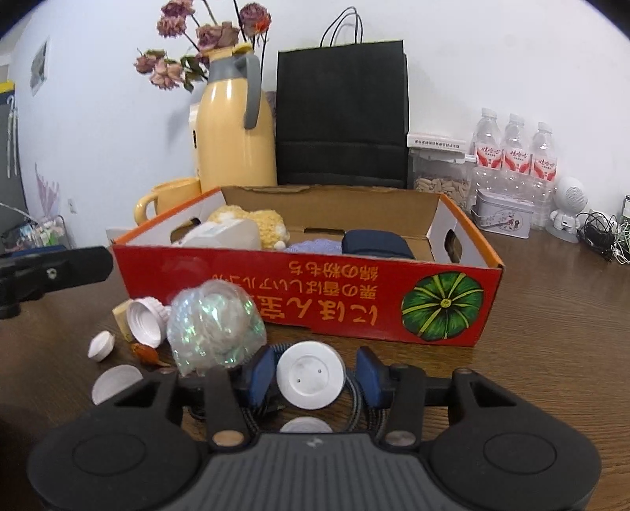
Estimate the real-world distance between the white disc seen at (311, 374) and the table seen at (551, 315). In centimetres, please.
roughly 26.8 cm
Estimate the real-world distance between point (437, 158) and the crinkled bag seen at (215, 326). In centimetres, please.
roughly 42.5 cm
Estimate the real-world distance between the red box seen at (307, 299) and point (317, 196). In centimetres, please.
roughly 22.8 cm
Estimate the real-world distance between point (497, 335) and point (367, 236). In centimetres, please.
roughly 15.9 cm
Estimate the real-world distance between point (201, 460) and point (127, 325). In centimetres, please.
roughly 21.0 cm
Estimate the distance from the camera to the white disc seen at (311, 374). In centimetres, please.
roughly 12.4 cm
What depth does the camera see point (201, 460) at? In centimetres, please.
roughly 4.8 cm
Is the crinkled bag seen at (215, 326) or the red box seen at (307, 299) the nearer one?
the crinkled bag
